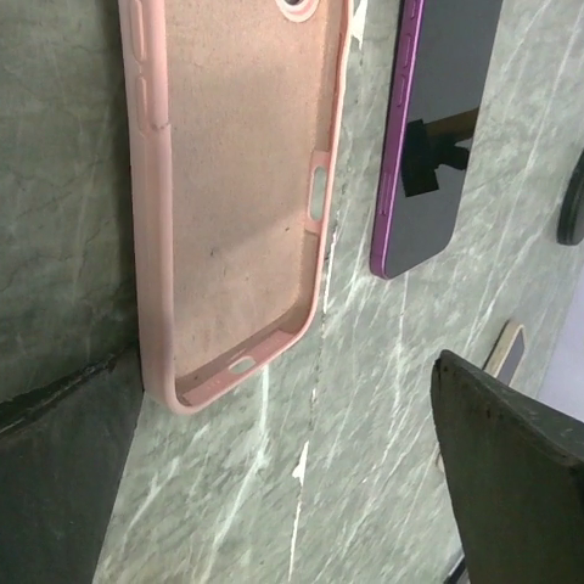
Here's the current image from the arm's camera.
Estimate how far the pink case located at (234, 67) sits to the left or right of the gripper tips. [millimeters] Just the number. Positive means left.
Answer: 14
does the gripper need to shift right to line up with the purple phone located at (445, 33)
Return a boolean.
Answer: True
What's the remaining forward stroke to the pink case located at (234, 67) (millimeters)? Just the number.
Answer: 56
